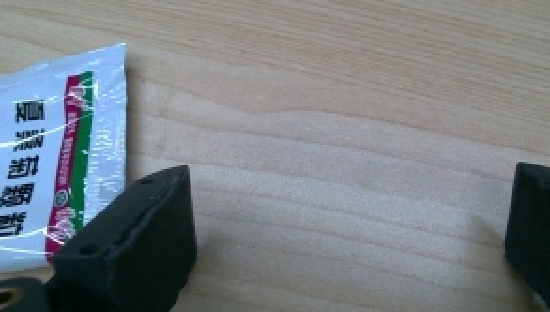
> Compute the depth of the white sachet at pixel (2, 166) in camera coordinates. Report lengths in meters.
0.11 m
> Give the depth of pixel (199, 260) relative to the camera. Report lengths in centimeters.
10 cm
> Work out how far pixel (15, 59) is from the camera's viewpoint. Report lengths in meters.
0.14 m
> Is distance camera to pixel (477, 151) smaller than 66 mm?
No
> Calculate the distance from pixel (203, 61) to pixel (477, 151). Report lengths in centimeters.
9 cm
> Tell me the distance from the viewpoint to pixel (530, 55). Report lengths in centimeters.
13 cm
